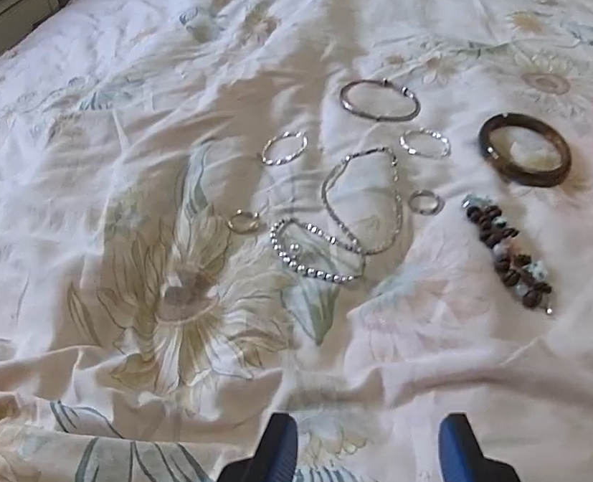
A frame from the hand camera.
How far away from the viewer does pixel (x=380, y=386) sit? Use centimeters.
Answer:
19.8 cm
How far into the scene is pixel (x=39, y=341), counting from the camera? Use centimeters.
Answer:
22.1 cm
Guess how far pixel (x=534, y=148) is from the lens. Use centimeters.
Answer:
30.1 cm
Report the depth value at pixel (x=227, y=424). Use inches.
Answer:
7.7 in
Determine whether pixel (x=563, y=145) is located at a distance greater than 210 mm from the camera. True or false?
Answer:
true
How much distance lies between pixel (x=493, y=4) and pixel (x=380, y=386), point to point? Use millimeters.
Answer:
604 mm
